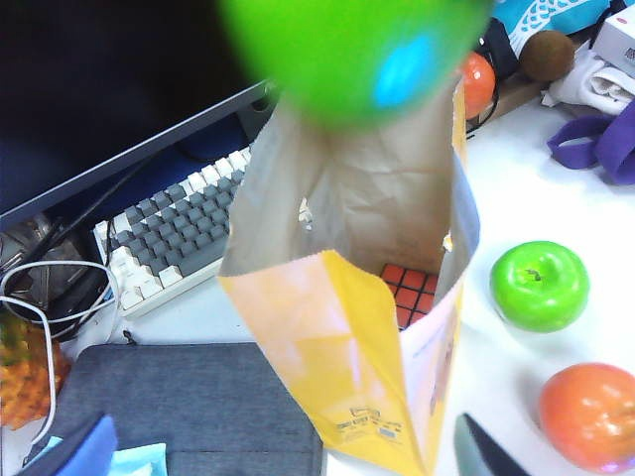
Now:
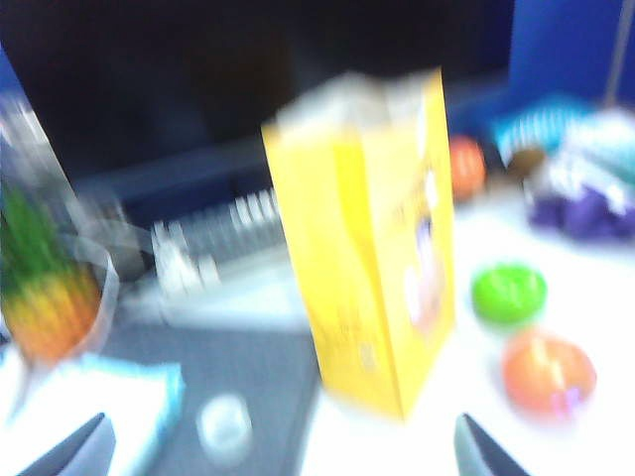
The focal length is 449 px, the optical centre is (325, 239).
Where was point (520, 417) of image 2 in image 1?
[561, 456]
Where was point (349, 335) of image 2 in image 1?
[357, 424]
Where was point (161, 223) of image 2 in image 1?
[101, 216]
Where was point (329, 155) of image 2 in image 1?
[298, 294]
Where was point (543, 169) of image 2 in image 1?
[569, 81]
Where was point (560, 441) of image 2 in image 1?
out of view
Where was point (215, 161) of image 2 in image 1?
[142, 157]
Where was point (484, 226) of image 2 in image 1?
[496, 167]
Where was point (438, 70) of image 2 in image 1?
out of view
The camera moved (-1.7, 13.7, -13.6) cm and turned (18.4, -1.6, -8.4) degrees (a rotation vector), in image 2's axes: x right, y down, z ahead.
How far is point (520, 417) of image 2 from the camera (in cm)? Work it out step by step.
Same point in image 1: (561, 456)
Lens distortion: small
Without the rotation = (561, 456) rotated by (-18.4, 1.6, 8.4) degrees = (588, 730)
Parallax in y = 730 - 417 = 313 px
Pixels from centre = 730 - 239 = 491 px
Depth = (focal length * move down - pixels from centre * move ahead) / parallax = (449 * 13.7 - 491 * (-13.6)) / 313 = (6151.3 - (-6677.6)) / 313 = 12828.9 / 313 = 41.0 cm
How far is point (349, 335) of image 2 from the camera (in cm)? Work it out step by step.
Same point in image 1: (357, 424)
Lens distortion: small
Without the rotation = (357, 424) rotated by (-18.4, 1.6, 8.4) degrees = (332, 631)
Parallax in y = 631 - 335 = 296 px
Pixels from centre = 631 - 239 = 392 px
Depth = (focal length * move down - pixels from centre * move ahead) / parallax = (449 * 13.7 - 392 * (-13.6)) / 296 = (6151.3 - (-5331.2)) / 296 = 11482.5 / 296 = 38.8 cm
